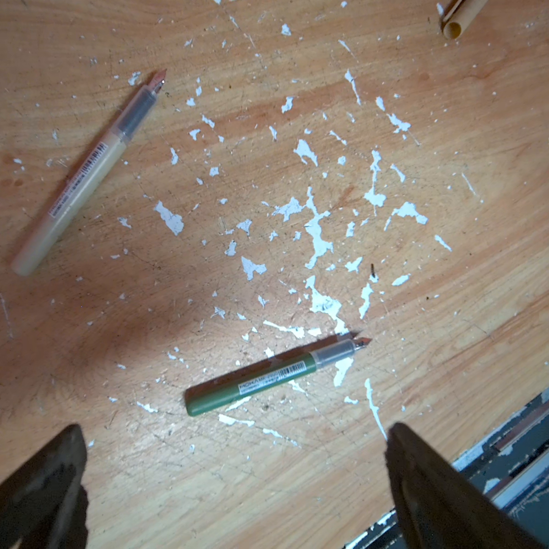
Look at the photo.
If you trim the photo inward from its left edge, which gets cut off first, the tan pen at 109,149 or the dark green pen at 310,361? -> the tan pen
If the dark green pen at 310,361 is towed to the left on screen, is it being pulled toward the tan pen at 109,149? -> yes
